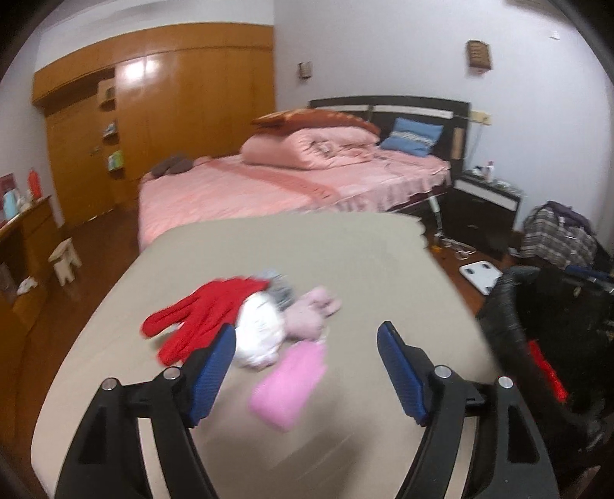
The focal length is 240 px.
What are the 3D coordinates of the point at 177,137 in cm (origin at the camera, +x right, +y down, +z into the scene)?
(-166.7, -148.2, 250.4)

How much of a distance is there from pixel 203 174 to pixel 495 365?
62.27 inches

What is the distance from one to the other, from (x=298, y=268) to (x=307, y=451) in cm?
25.2

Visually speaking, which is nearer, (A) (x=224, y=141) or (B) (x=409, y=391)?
(B) (x=409, y=391)

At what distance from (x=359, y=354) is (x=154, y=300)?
284mm

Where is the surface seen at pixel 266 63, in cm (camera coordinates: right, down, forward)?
(-59.0, -279.7, 269.5)

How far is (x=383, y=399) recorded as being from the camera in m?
0.170

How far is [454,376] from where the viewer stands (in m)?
0.061

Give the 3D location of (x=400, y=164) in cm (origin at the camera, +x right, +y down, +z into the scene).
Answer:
(61.0, -56.4, 140.1)

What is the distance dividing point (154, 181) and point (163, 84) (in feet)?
6.196

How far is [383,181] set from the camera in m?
1.092

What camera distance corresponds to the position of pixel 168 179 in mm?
1348

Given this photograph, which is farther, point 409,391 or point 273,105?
point 273,105

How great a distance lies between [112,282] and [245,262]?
1.507 metres

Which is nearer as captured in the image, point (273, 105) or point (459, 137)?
point (459, 137)

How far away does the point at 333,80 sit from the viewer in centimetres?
218.7

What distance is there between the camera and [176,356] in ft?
0.551

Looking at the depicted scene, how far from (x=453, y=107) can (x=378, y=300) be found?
190.9cm

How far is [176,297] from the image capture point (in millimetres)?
293

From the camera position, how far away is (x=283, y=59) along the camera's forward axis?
8.566 ft

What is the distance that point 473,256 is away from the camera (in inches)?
49.27

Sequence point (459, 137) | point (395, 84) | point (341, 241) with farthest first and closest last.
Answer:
point (395, 84) > point (459, 137) > point (341, 241)

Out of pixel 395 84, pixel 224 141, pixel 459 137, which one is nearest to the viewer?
pixel 459 137
